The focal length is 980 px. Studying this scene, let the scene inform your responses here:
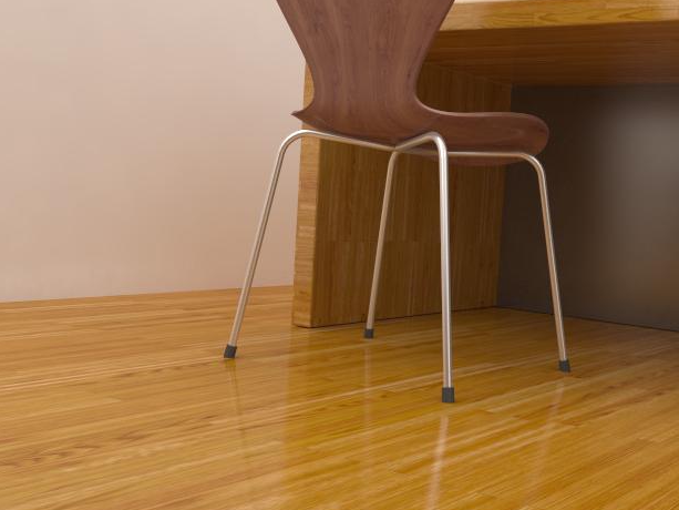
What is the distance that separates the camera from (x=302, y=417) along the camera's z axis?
118cm

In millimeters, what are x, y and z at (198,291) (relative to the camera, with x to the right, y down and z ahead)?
(-346, 90, 2466)

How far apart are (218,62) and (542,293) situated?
979 mm

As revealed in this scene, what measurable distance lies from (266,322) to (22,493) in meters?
1.13

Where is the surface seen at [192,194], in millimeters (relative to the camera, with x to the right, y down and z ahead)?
(-356, -146, 2433)

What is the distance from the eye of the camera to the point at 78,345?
1599mm

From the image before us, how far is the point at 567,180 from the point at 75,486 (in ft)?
5.59

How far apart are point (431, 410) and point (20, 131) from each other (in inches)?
47.2

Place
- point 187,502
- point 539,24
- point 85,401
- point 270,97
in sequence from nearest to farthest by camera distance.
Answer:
point 187,502 < point 85,401 < point 539,24 < point 270,97

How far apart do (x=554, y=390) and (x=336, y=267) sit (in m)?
0.65

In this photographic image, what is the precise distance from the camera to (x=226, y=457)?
99 centimetres

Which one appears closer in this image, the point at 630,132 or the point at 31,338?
the point at 31,338

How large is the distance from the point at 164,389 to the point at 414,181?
99cm

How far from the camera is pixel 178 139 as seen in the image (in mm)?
2384

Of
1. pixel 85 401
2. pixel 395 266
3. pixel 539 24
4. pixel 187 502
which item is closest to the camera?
pixel 187 502

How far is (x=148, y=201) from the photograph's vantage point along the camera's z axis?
233 cm

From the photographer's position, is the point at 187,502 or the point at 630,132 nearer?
the point at 187,502

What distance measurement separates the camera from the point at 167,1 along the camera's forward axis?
7.62 ft

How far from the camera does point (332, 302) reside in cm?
196

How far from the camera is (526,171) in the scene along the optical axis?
242 centimetres

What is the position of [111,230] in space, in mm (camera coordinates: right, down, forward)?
(-509, -55, 2255)

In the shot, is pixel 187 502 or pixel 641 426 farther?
pixel 641 426

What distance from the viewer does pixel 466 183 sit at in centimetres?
232
